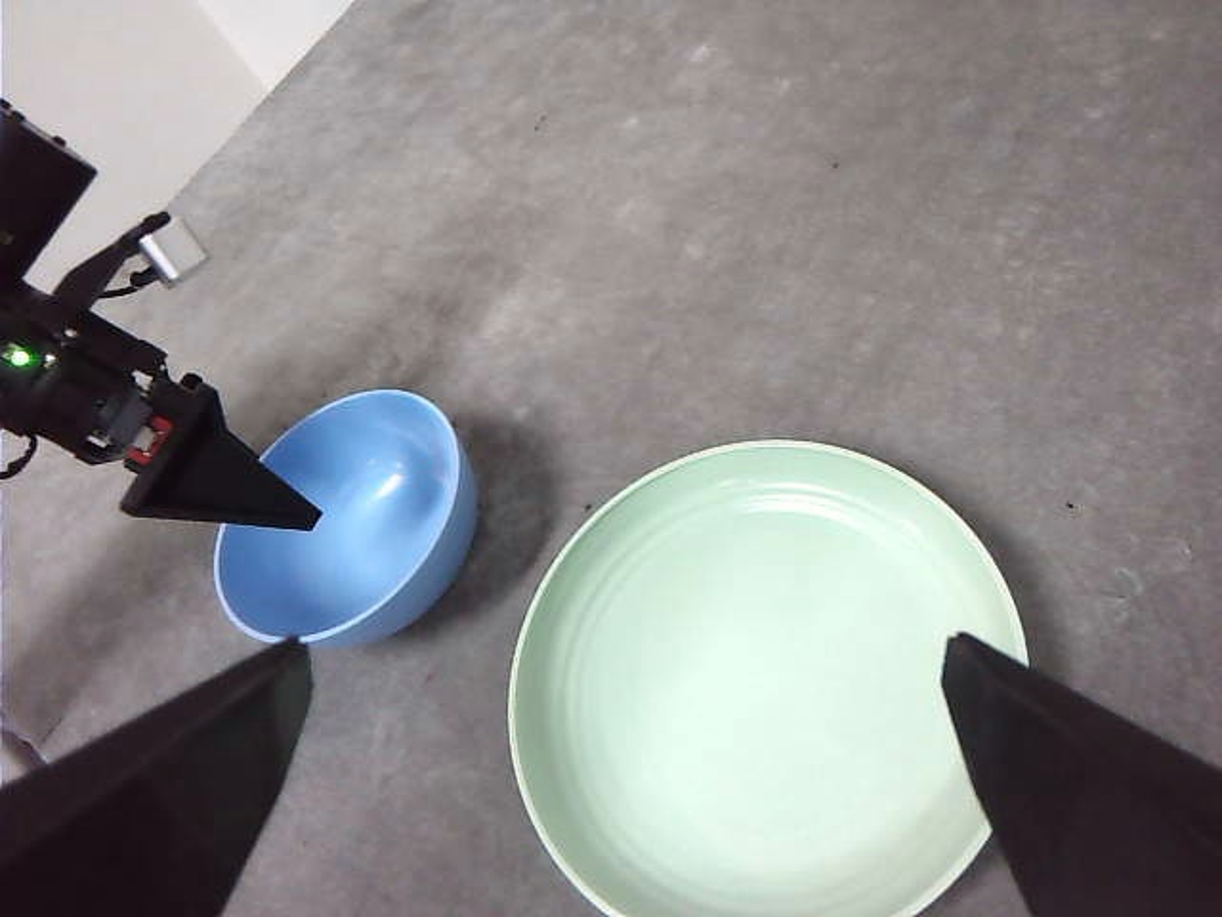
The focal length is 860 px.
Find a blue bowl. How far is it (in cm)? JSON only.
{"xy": [375, 459], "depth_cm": 46.9}
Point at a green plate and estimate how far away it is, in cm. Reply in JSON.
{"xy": [732, 736], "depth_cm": 33.8}
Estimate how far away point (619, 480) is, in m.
0.42
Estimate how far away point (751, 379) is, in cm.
42.7
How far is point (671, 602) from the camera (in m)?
0.37
